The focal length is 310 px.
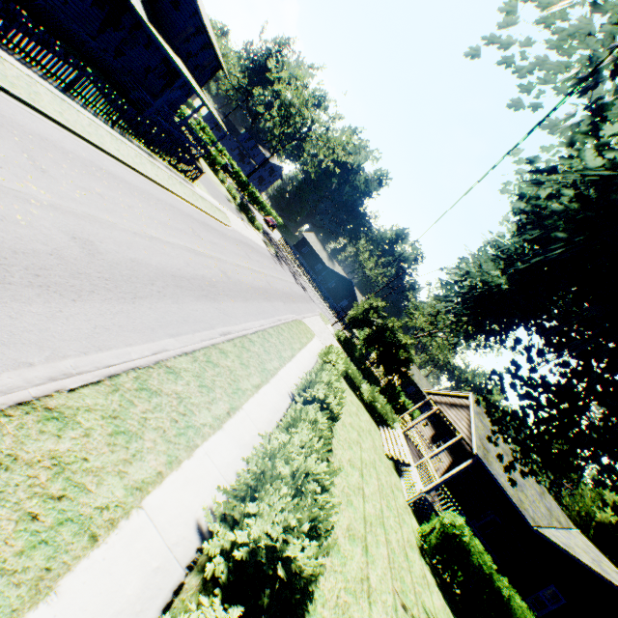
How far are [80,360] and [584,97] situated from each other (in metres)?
8.78

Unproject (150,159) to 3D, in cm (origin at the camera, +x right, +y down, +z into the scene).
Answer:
(-855, -803, 1664)

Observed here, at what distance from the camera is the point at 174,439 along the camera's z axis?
219 inches

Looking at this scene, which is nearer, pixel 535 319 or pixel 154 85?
pixel 535 319

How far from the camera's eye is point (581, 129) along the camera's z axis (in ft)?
20.3

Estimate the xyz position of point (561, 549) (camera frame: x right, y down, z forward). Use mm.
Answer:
(12162, 11604, 14883)

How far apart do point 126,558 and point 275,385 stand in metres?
7.54

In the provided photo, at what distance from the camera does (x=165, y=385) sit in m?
6.27

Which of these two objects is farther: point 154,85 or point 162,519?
point 154,85

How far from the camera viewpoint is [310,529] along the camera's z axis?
5504mm

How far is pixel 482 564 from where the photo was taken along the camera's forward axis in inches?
497

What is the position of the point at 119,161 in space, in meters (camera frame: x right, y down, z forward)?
(-7.83, -6.08, 12.75)

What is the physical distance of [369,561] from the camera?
896 centimetres

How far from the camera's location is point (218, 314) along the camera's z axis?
444 inches

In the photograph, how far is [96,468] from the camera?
410cm

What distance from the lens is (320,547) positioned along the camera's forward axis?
5.24 m

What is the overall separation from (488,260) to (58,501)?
9462 millimetres

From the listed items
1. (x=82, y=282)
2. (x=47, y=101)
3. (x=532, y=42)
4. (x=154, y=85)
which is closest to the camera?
(x=82, y=282)

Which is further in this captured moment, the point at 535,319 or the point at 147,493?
the point at 535,319

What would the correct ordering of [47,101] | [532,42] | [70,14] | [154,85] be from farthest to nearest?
1. [154,85]
2. [70,14]
3. [47,101]
4. [532,42]

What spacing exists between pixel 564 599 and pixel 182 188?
98.4 ft

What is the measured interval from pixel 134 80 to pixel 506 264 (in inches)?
1163

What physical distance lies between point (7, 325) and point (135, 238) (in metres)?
5.71
